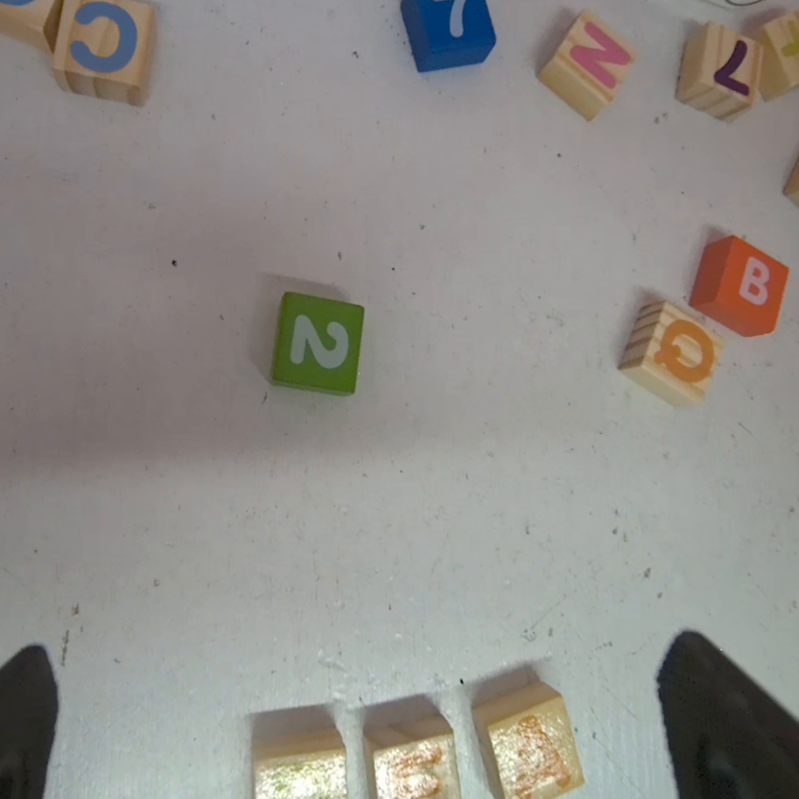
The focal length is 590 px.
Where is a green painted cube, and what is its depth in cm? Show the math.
Position in the image: (318, 342)
Edges: (312, 389), (325, 299)
Size in pixels = √((325 − 312)² + (389 − 299)²) = 91 px
Real size ≈ 3.0 cm
Depth = focal length × real size ÷ size in pixels = 590 × 3.0 ÷ 91 = 19.5 cm
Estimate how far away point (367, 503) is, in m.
0.215
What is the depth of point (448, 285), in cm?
23.2
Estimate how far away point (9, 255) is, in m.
0.202
